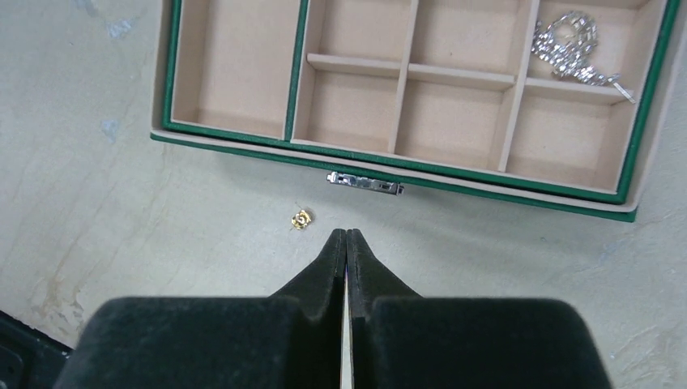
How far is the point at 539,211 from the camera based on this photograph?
204mm

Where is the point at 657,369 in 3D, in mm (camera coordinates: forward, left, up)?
(202, -178, -98)

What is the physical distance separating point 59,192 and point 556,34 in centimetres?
33.7

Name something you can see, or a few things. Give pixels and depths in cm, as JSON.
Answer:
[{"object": "table", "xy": [147, 244], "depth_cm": 25.5}, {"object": "green jewelry box", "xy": [454, 179], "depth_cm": 15.1}]

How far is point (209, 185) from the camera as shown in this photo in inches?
9.48

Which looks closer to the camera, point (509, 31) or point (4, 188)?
point (509, 31)

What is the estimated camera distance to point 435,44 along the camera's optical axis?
0.165 metres

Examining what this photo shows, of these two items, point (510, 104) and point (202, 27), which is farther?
point (202, 27)

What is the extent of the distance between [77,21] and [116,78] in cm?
4.9

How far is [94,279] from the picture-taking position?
0.268 metres

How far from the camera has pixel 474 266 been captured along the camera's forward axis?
215mm

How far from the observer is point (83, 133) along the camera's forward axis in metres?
0.255

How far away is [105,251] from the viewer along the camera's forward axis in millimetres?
263

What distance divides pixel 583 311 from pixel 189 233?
258 millimetres

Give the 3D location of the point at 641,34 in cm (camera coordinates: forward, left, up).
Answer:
(14.1, -11.8, 6.7)

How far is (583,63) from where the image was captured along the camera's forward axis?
0.150 m

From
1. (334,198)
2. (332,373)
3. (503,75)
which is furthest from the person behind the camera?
(334,198)

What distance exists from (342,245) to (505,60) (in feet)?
0.379
